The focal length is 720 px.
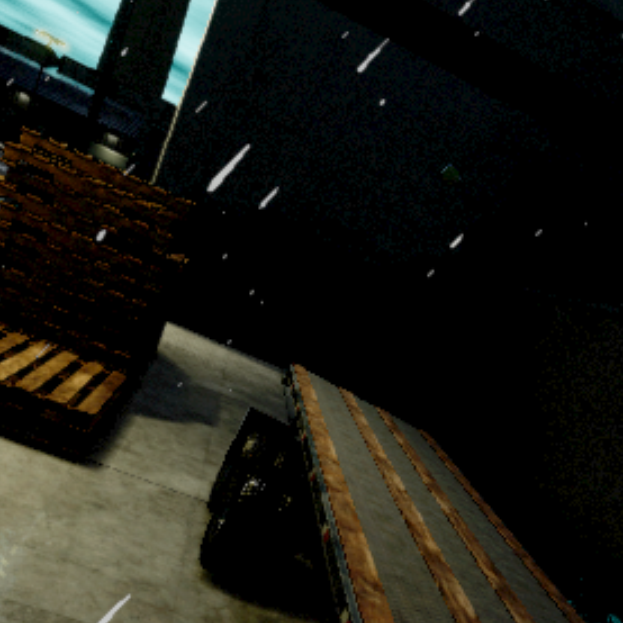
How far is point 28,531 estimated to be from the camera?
17.7 feet

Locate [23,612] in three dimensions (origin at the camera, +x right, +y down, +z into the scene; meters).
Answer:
(-1.85, 1.94, 4.39)

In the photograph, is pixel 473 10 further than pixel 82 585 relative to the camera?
Yes

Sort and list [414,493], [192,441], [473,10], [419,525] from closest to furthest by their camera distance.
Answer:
[419,525] < [414,493] < [192,441] < [473,10]

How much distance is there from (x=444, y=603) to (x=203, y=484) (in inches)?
181

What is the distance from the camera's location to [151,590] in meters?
5.25

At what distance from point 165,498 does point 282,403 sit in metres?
6.56

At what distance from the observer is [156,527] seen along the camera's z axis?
20.8ft

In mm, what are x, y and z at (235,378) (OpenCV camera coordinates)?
(-1467, 1406, 13979)

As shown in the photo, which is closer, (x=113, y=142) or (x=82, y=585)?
(x=82, y=585)

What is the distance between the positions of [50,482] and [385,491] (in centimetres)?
312

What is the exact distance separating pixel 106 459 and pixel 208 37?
38.0 ft

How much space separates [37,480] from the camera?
250 inches

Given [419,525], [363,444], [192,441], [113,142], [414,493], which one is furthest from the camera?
[113,142]

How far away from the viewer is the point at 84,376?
811 cm

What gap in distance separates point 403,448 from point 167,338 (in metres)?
8.66

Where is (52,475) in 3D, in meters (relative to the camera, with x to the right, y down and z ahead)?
(-2.39, 1.55, 6.57)

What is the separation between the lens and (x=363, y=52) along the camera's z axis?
56.0ft

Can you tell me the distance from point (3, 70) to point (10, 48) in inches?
332

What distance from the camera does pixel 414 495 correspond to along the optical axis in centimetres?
571

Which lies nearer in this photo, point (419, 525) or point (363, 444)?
point (419, 525)

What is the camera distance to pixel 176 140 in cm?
1677

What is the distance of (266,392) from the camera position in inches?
550
